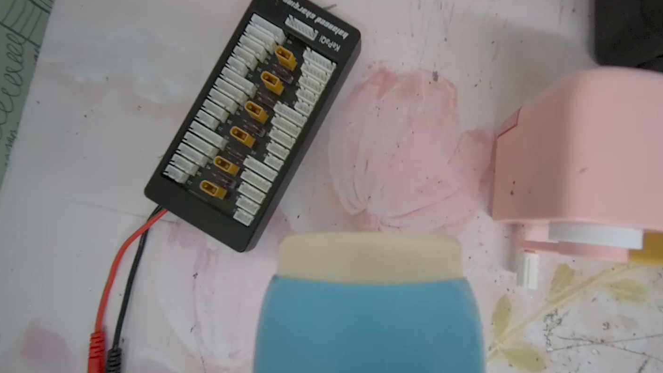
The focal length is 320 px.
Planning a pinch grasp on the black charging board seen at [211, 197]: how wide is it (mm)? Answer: I'd say 69 mm.
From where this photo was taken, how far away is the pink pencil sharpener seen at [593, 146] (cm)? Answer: Roughly 12.8 cm.
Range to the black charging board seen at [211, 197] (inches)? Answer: Approximately 7.3 in.
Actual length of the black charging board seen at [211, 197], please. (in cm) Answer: Roughly 14.2 cm.
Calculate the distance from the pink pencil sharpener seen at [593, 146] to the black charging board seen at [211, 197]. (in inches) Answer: Best guess: 7.6 in.
